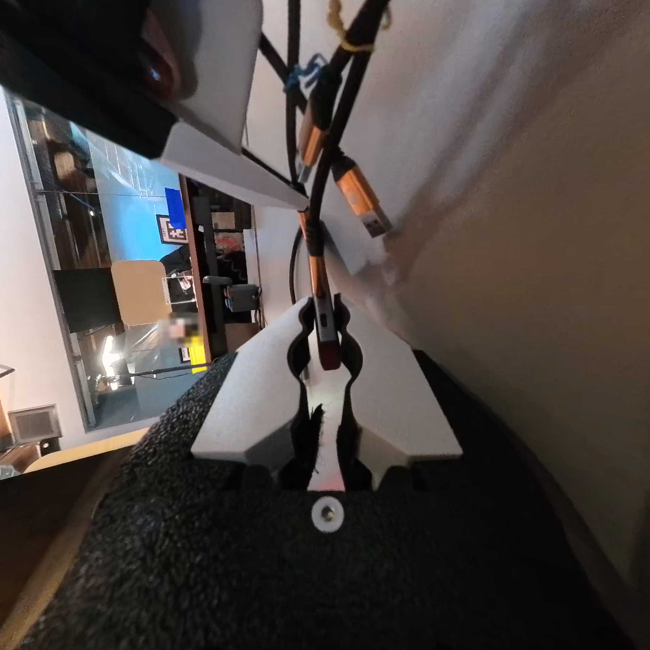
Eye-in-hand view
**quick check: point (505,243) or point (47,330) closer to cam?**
Should be point (505,243).

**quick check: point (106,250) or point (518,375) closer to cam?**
Should be point (518,375).

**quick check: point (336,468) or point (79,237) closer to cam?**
Should be point (336,468).

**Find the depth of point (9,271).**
9.3 feet.

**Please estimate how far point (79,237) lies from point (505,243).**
About 14.0 feet, straight-line.

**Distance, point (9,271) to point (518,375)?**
~14.4 feet

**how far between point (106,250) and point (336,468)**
Around 13.3 feet.

